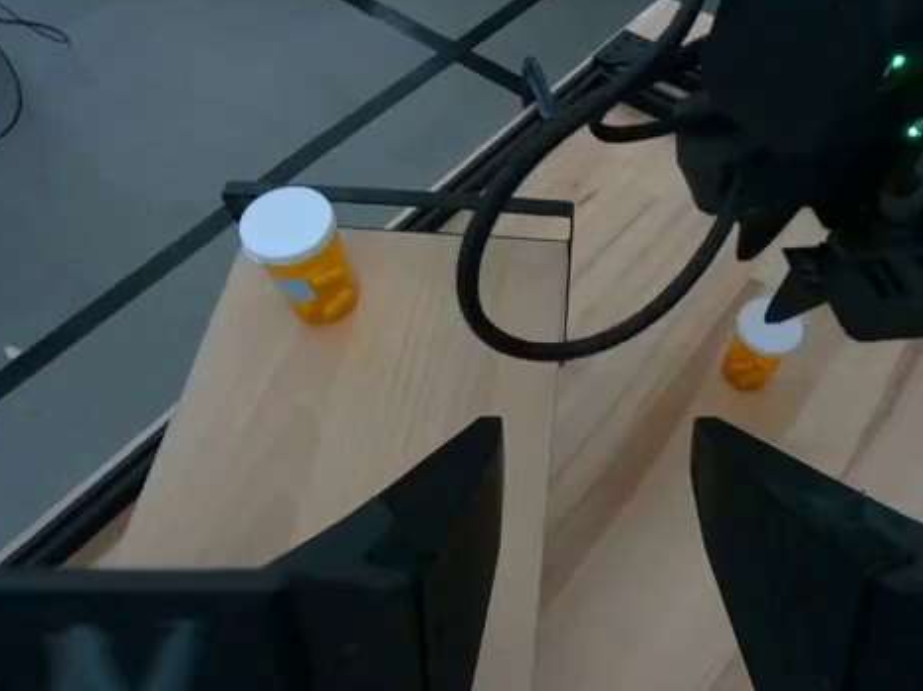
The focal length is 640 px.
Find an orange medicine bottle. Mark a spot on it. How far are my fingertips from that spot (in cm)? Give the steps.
Where the fingertips would meet: pixel (606, 452), depth ≈ 11.0 cm
Orange medicine bottle: pixel (290, 236), depth ≈ 30.4 cm
Forward = object depth - fingertip depth = 30.4 - 11.0 = 19.4 cm
Right of the fingertips ≈ -13.2 cm
Down from the fingertips ≈ -6.8 cm
Total distance = √(forward² + right² + down²) = √(19.4² + (-13.2)² + (-6.8)²) = 24.4 cm
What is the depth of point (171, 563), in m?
0.29
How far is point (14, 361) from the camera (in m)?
1.47
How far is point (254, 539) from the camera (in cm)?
29.6
